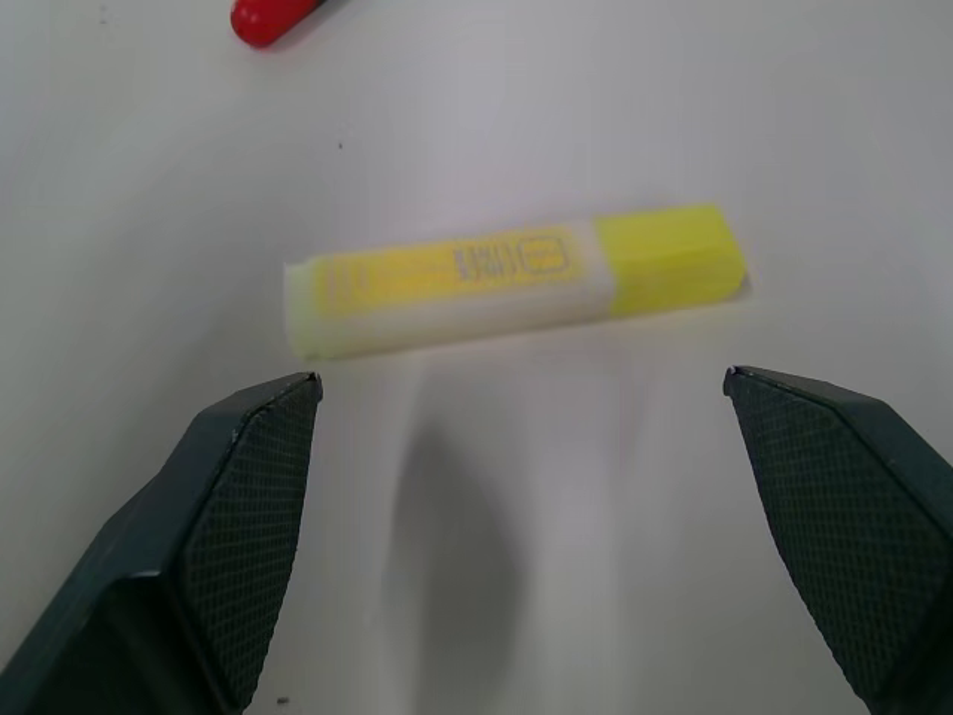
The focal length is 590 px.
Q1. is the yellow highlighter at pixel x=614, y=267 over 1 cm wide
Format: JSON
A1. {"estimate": true}

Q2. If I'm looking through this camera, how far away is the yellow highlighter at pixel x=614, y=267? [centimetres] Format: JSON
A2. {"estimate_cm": 13.2}

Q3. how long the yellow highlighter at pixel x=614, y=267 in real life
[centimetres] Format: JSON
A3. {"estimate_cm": 10.3}

